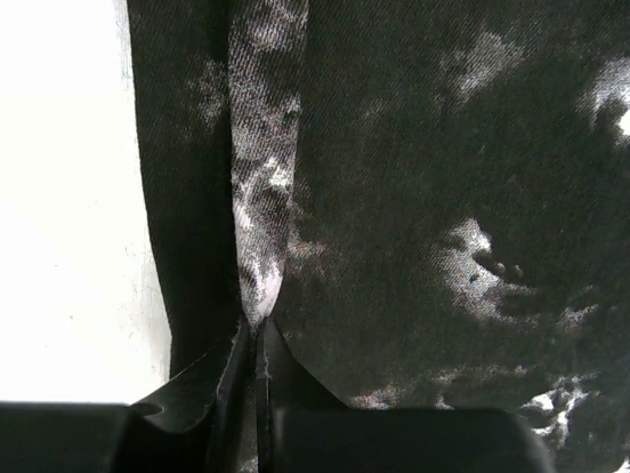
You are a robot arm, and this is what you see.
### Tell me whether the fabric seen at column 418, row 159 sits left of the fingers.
No.

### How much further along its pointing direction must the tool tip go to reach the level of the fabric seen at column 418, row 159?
Approximately 2.6 cm.

